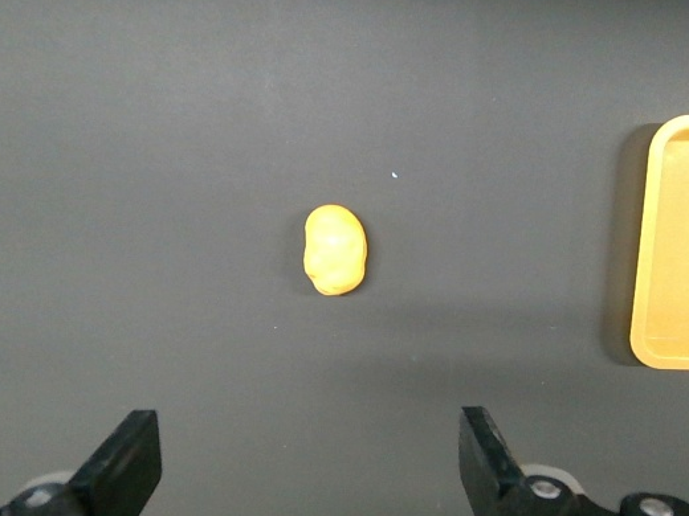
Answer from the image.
(1) So is the potato at (335, 250) further from the camera than 30 centimetres, would you say?
Solution: yes
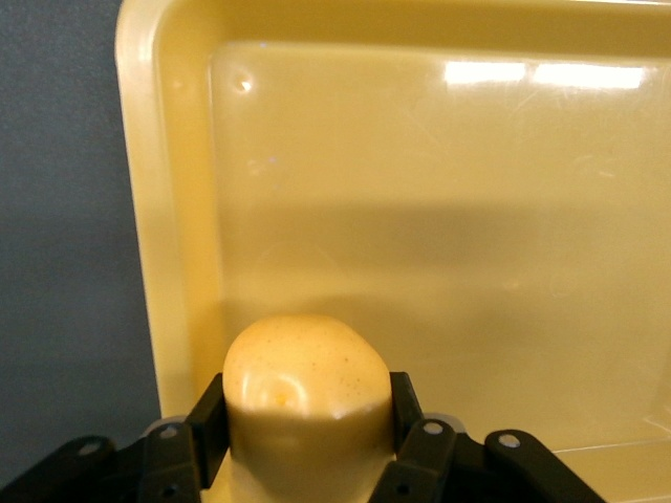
(2) So is the small lumpy yellow-tan potato at (306, 383) further from the camera than 6.7 centimetres, would you say?
Solution: yes
